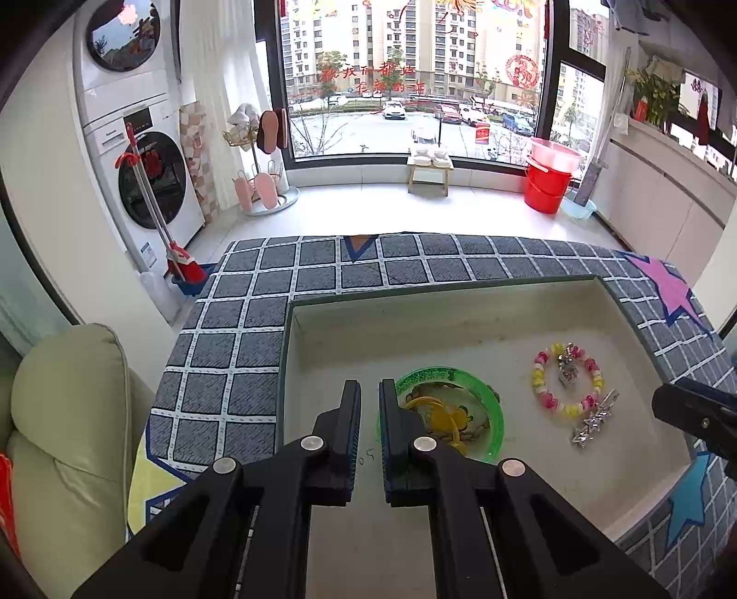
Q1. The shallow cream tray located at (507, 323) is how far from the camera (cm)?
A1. 21.4 centimeters

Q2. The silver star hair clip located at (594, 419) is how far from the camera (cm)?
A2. 14.6 centimeters

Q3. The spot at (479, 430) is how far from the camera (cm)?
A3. 15.1 centimeters

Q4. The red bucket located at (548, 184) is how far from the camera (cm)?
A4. 136.3 centimeters

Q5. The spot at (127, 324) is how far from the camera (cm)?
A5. 64.1 centimeters

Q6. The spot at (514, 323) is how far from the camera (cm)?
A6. 21.5 centimeters

